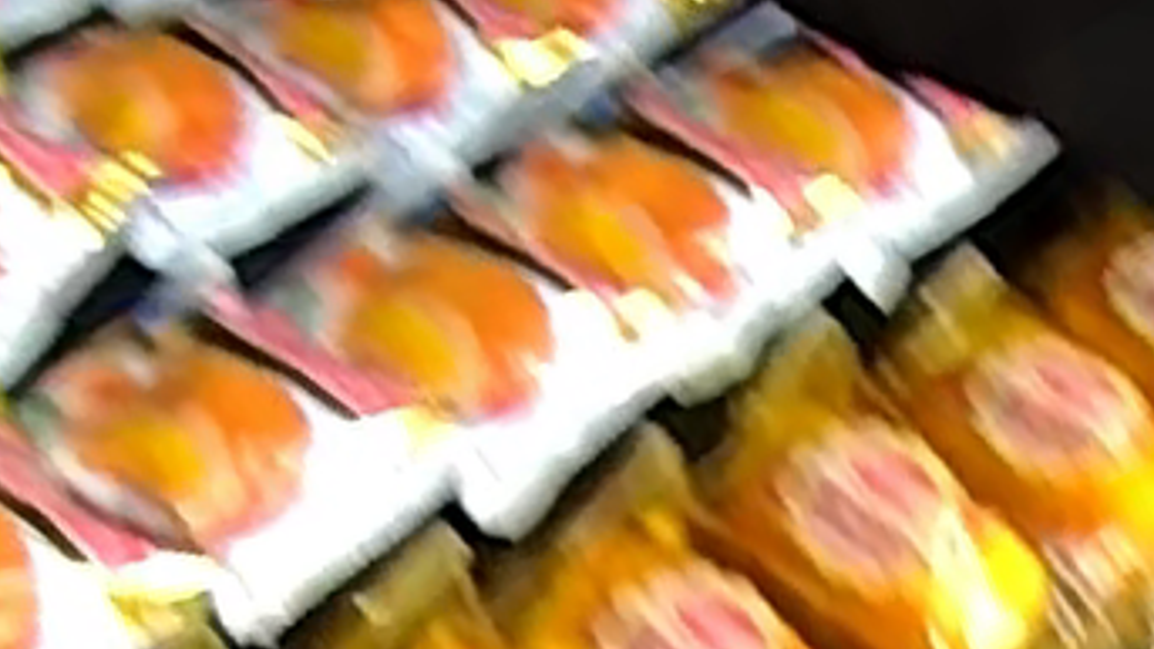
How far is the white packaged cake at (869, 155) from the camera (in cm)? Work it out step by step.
Edges: (741, 10), (954, 240)
Real size ~ 8.8 cm
Apparent size = sqrt((954 - 741)**2 + (240 - 10)**2) = 313 px
Focal length ~ 2190 px
Distance = focal length * real size / apparent size = 2190 * 8.8 / 313 = 61.6 cm
